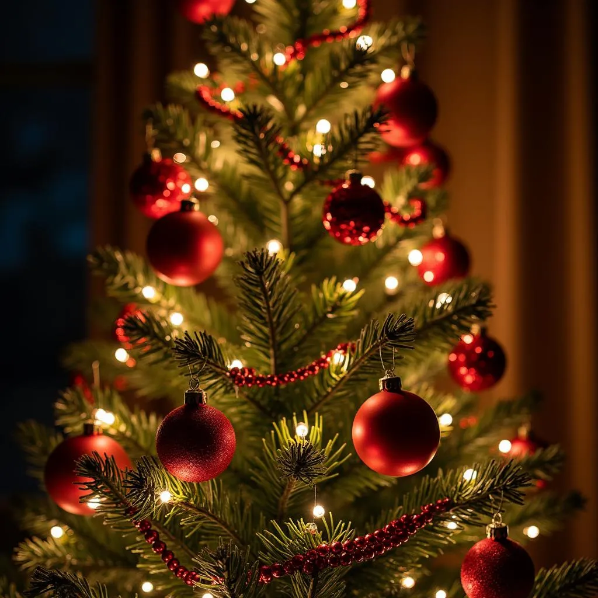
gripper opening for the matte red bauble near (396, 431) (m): 0.062
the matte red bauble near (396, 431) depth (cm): 68.6
